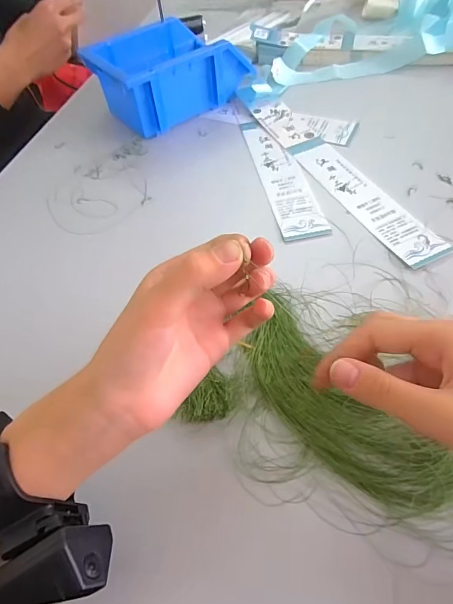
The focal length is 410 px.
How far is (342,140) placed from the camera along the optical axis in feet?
1.560

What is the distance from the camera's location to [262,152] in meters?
0.476

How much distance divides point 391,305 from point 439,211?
135 millimetres

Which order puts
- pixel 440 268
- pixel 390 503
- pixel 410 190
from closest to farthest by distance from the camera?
pixel 390 503
pixel 440 268
pixel 410 190

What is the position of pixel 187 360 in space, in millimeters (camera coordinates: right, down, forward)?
(-22, 33, 233)

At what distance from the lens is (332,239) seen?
385 millimetres

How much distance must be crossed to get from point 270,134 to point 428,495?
411 mm

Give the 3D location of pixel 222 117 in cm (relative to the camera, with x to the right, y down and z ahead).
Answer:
(-0.5, -23.9, 52.7)

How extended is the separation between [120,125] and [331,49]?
1.065 ft

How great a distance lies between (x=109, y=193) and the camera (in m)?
0.448

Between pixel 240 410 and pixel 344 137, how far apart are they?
35.4 cm

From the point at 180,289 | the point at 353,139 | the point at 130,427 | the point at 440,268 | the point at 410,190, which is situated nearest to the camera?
the point at 180,289

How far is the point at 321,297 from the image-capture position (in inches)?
13.53

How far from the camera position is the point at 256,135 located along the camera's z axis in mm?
495

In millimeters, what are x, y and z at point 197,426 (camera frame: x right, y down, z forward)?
(-21, 88, 285)

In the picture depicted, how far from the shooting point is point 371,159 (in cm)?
45.0

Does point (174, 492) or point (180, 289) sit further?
point (174, 492)

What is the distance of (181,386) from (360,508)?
13.4cm

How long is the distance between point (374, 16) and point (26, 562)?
839 mm

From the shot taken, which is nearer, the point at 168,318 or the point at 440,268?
the point at 168,318

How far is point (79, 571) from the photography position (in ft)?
0.632

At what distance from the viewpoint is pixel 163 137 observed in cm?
50.6

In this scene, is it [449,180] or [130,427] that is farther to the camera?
[449,180]
